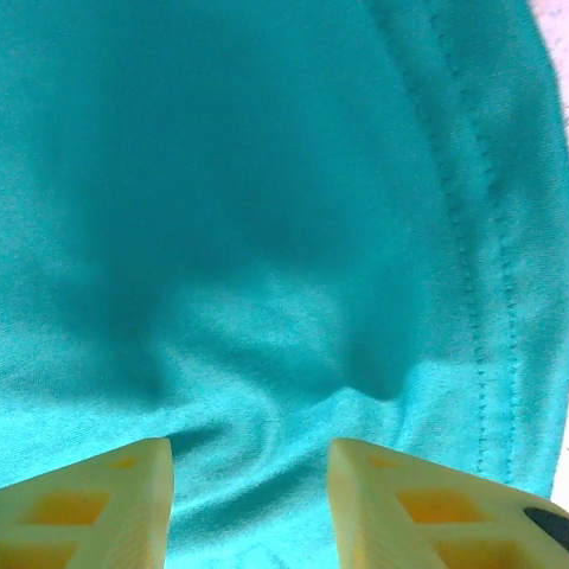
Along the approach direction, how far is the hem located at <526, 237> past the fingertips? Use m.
0.022 meters

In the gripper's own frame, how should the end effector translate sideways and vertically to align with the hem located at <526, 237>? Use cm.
Right 5.7 centimeters, up 4.0 centimeters

